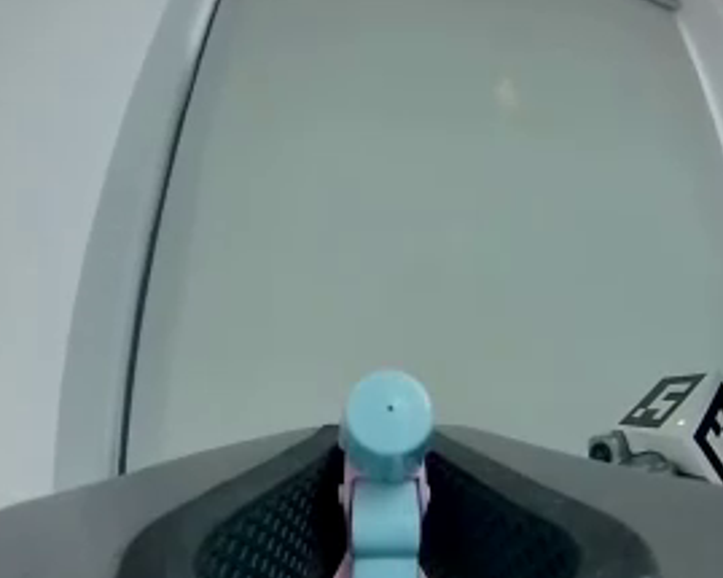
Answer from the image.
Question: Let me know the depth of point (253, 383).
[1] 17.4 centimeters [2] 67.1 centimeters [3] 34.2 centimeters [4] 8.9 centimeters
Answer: 2

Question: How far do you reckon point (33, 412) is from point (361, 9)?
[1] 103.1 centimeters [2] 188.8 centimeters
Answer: 1

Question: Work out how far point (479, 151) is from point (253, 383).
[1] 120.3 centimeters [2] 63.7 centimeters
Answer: 2

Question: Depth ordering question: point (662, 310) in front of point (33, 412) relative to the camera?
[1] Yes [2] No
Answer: 2

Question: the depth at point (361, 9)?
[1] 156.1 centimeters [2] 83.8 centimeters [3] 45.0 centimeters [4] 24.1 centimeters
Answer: 2

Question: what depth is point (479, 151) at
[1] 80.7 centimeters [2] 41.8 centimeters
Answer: 1

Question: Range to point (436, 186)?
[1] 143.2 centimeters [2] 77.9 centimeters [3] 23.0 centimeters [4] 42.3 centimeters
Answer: 2

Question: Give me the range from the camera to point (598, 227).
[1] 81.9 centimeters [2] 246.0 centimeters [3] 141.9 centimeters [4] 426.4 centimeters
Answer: 1

